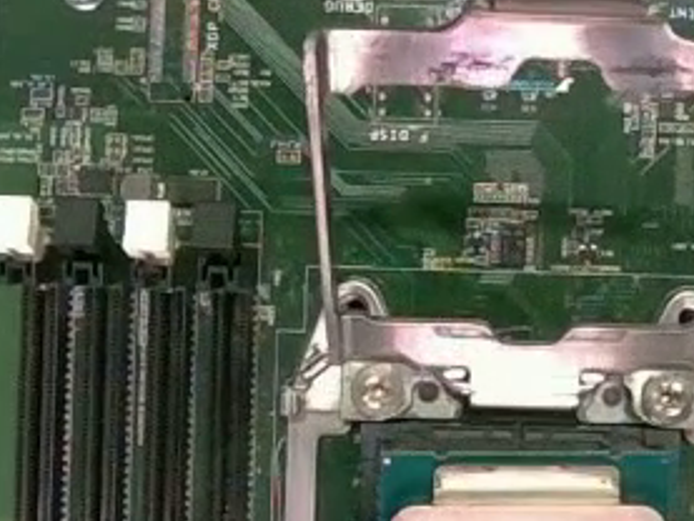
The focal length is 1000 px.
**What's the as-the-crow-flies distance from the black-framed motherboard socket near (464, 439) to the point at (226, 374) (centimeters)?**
Estimated: 4.0 cm.

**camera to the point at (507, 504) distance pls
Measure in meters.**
Approximately 0.151 m.

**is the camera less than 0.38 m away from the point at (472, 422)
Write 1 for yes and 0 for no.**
1

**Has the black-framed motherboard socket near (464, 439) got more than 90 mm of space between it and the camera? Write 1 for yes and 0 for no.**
1

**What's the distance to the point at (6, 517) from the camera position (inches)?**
The point at (6, 517) sits about 6.8 in away.

